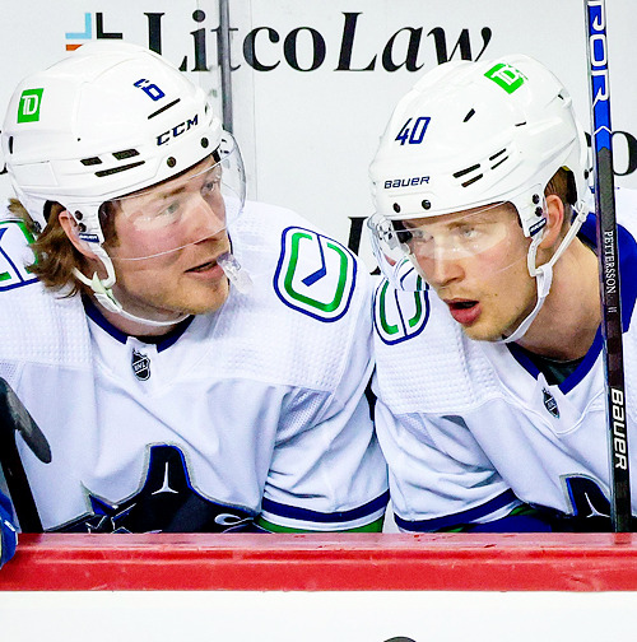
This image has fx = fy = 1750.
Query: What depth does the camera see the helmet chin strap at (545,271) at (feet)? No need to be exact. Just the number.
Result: 7
